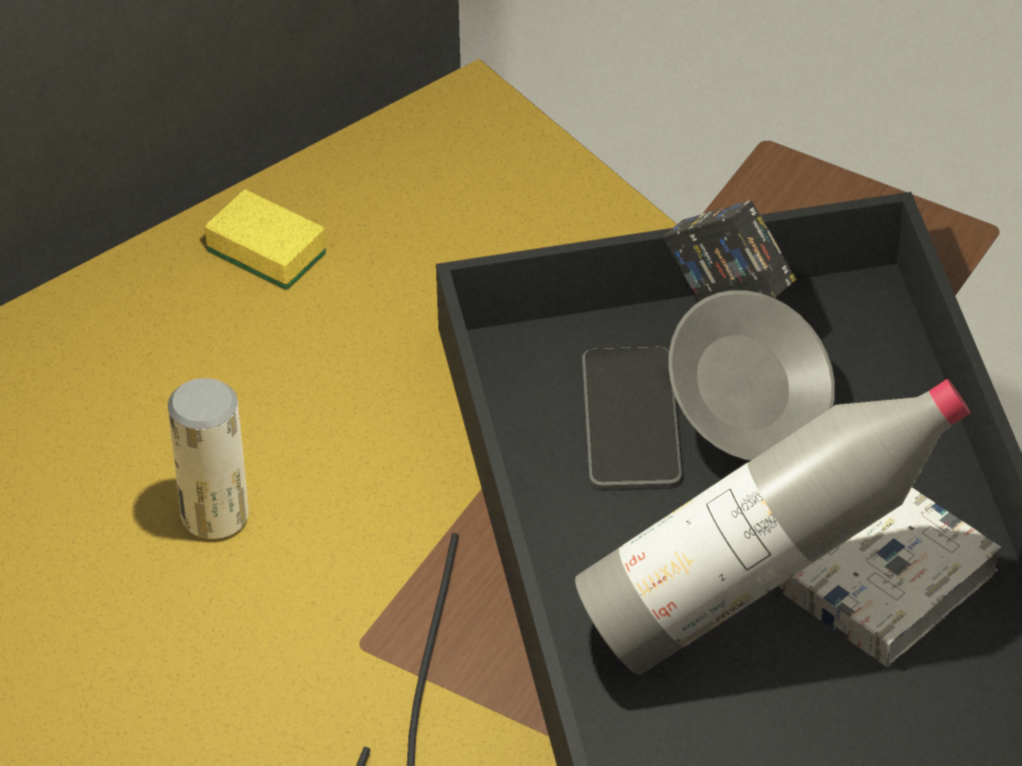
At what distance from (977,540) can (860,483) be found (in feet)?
0.622

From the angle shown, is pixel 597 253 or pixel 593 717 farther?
pixel 597 253

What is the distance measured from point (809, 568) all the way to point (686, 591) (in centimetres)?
14.6

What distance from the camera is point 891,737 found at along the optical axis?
99.39 inches

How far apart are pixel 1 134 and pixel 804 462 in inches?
29.65

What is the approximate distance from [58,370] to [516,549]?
465mm

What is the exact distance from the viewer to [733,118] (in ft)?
13.977

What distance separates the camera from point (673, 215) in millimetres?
4139

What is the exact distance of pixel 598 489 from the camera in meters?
2.699

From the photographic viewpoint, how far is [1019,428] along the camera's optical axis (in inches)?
153.09

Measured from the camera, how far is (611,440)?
272.4 cm

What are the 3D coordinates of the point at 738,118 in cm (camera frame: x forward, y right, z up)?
(426.0, 28.3, 33.0)

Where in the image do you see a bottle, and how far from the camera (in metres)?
(763, 524), 2.483 metres

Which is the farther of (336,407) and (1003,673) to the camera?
(336,407)

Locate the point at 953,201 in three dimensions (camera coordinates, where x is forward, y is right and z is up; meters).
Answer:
(4.150, 0.537, 0.220)

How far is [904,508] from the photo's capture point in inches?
104.11

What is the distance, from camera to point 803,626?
2599mm

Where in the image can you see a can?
[209, 458]
